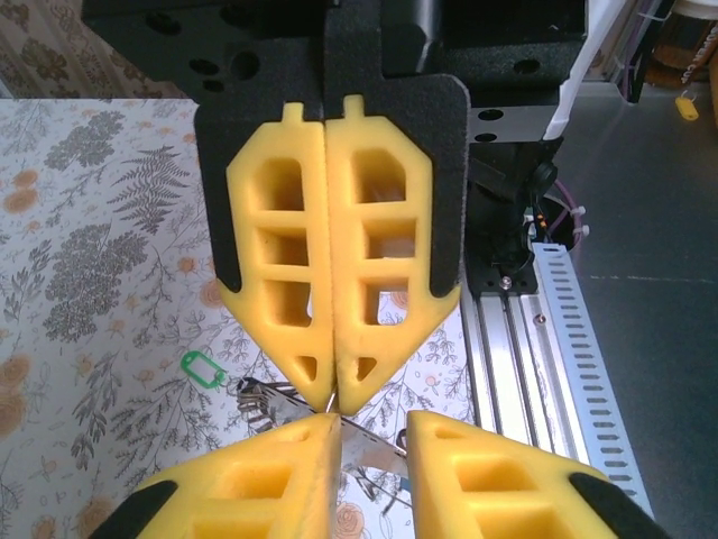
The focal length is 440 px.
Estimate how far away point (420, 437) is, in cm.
7.6
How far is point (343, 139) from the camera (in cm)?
8.0
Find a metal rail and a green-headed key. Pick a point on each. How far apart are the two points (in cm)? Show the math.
Metal rail: pixel (540, 338), depth ≈ 43.6 cm
Green-headed key: pixel (199, 367), depth ≈ 41.8 cm
Difference across the image ≈ 33.6 cm
Depth difference = 43.6 - 41.8 = 1.8 cm
Total distance = sqrt(difference across the image^2 + depth difference^2) = sqrt(33.6^2 + 1.8^2) = 33.6 cm
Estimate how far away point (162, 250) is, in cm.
49.8
